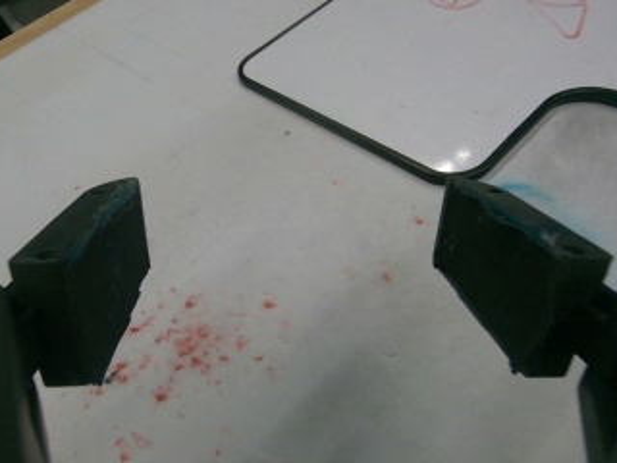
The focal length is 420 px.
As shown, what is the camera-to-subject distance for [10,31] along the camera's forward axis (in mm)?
1301

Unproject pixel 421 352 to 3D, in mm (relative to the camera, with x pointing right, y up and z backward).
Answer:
(37, -40, -143)

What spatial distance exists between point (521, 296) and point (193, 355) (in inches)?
4.44

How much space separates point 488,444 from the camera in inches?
4.93

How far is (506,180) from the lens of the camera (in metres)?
0.179

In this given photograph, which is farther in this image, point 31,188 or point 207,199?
point 31,188

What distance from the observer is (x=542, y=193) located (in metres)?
0.173

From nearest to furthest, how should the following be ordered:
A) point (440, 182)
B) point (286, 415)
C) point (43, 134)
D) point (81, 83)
point (286, 415)
point (440, 182)
point (43, 134)
point (81, 83)

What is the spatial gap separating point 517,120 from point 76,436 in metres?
0.219

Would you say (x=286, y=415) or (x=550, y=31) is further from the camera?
(x=550, y=31)

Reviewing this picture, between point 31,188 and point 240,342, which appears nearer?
point 240,342

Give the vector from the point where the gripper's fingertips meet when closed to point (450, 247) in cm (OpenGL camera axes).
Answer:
(4.1, -0.9, -0.1)

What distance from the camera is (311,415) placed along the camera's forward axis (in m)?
0.136

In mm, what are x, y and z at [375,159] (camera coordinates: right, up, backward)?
(30, 33, -197)

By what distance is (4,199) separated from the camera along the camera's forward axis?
0.726 ft

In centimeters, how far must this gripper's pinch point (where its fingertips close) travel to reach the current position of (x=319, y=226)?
7.2

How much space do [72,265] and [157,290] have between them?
106mm

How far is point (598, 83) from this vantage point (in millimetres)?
199

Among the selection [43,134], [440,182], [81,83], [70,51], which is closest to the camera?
[440,182]

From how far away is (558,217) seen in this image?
16.6cm

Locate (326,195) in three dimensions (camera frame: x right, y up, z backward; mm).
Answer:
(8, 16, -189)

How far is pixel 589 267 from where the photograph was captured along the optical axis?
0.077 metres

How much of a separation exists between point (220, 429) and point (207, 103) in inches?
7.09

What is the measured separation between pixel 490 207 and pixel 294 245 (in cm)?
9.3

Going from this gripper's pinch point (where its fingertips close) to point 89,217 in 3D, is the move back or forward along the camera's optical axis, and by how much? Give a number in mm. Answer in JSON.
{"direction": "back", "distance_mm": 24}

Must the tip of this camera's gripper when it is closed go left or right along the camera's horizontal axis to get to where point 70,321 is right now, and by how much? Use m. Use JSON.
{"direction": "left", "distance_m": 0.037}

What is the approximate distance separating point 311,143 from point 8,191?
175 millimetres
